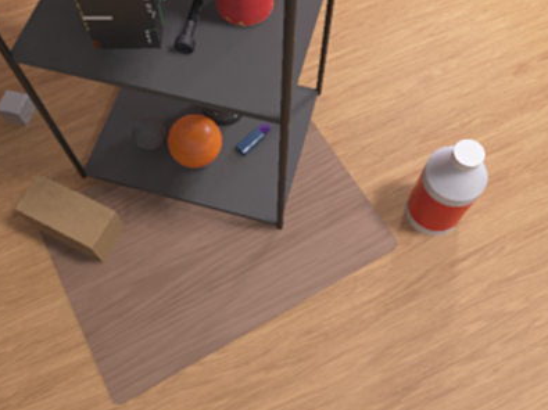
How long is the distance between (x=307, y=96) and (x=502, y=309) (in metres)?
0.359

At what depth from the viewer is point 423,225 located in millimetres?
726

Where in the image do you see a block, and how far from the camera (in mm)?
(15, 108), 774 mm

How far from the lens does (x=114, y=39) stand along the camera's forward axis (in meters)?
0.526

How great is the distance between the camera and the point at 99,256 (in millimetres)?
704

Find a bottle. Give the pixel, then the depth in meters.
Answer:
(447, 187), 0.641 meters

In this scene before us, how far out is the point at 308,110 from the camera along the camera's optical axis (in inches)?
31.53

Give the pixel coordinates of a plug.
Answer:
(253,139)

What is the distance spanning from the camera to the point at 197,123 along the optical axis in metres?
0.722

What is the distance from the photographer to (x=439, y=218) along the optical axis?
2.277 feet

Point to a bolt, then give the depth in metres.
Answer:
[186, 38], 0.522 metres

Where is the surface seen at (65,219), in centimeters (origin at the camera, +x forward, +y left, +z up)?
(68.5, 24.0, -1.7)

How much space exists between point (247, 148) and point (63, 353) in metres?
0.328

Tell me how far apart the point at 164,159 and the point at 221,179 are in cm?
8.0

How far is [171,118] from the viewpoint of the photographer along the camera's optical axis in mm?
794

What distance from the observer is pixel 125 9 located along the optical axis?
48.9 centimetres

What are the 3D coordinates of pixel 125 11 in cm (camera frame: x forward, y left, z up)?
(49.2, 12.5, 16.3)
